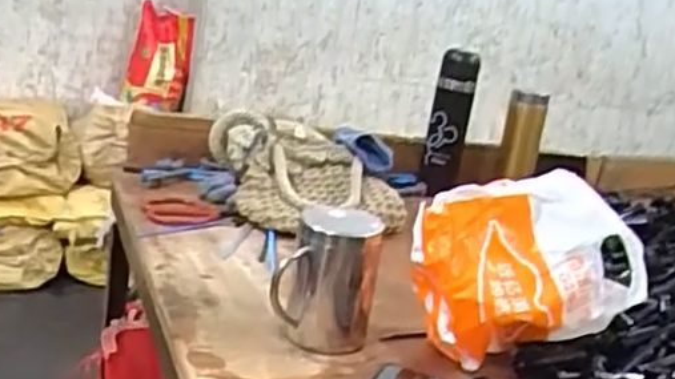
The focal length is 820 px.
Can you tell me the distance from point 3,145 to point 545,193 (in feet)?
5.848

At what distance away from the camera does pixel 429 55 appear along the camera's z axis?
2855 millimetres

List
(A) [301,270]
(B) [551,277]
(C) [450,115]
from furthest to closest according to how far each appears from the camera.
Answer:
(C) [450,115] > (A) [301,270] > (B) [551,277]

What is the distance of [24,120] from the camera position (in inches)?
86.81

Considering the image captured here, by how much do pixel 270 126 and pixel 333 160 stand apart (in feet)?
0.337

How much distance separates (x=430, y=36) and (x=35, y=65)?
1.316 m

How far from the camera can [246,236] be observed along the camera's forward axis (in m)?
1.005

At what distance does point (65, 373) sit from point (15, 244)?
0.596 metres

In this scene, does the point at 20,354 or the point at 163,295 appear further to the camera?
the point at 20,354

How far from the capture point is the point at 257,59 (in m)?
2.653

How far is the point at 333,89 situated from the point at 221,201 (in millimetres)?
1734

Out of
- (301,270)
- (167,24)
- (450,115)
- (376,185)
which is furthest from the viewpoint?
(167,24)

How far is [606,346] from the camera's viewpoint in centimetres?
75.7

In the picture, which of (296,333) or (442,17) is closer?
(296,333)

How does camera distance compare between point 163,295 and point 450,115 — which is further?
point 450,115

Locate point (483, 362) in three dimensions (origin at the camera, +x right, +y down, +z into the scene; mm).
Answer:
(139, 165, 777)

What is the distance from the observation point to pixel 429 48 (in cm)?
287.4

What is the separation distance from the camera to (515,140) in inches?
52.03

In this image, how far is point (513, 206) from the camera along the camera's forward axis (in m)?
0.733

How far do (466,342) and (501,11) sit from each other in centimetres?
221.4

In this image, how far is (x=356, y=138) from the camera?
44.25 inches

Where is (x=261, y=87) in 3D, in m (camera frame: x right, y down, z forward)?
(-0.254, -0.344, 2.751)

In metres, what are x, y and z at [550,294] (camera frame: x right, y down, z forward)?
(0.182, 0.090, 0.698)
